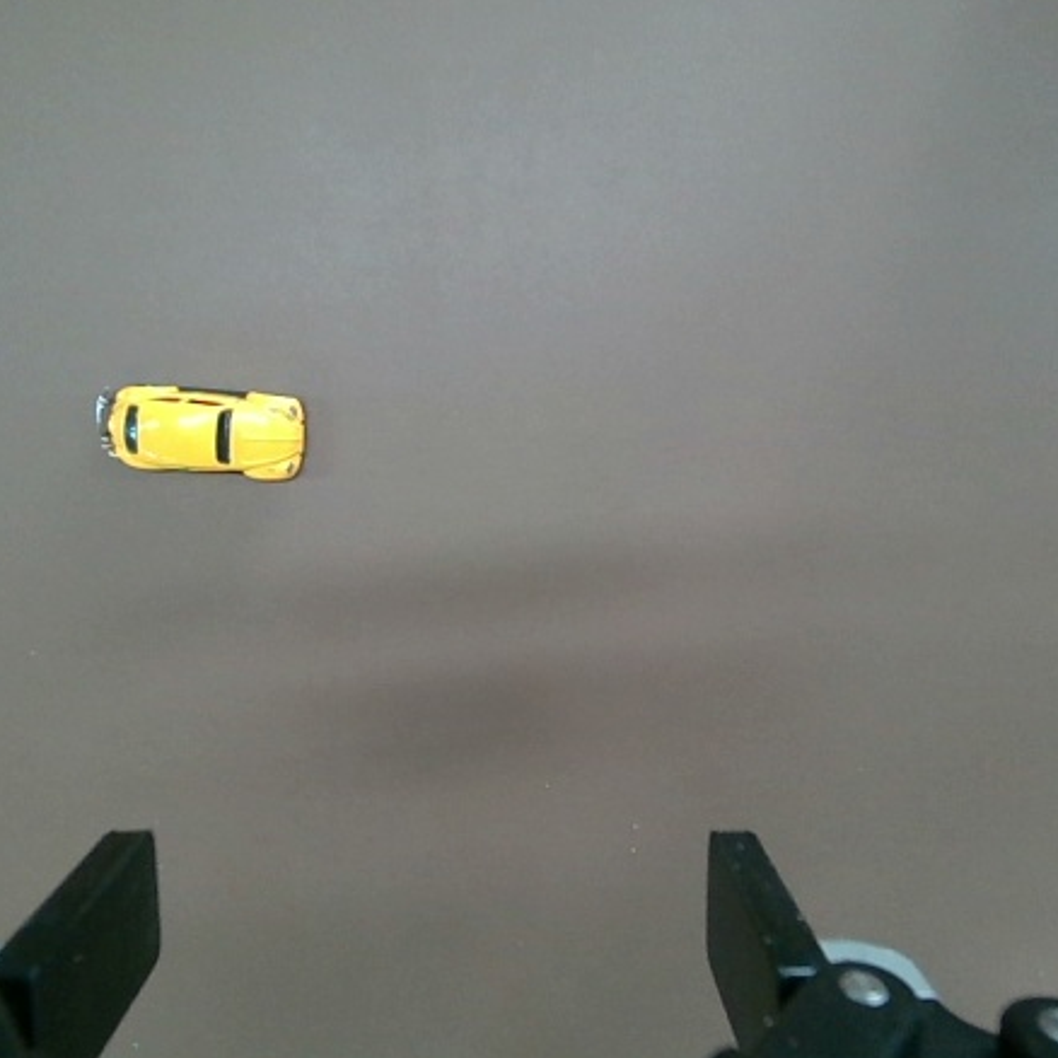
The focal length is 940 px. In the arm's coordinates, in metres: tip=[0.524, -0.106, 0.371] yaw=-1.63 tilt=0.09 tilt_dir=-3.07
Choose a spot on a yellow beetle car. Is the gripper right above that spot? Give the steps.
Yellow beetle car: pixel (158, 426)
Where the gripper would land: (469, 489)
Offset right in the image ~ -0.166 m
Offset up in the image ~ 0.043 m
Image right, in the arm's axes = (cos(yaw), sin(yaw)) = (cos(-1.63), sin(-1.63)) = (-0.059, -0.998)
Image up, in the arm's axes = (-sin(yaw), cos(yaw)) = (0.998, -0.059)
Move = offset right * image right + offset up * image up = -0.166 * (-0.059, -0.998) + 0.043 * (0.998, -0.059) = (0.053, 0.163) m
Goal = tip + move = (0.524, -0.106) + (0.053, 0.163) = (0.577, 0.057) m
Length of the move = sqrt(0.053**2 + 0.163**2) = 0.171 m
Lined up (within 0.02 m)? 0.171 >= 0.02, so no
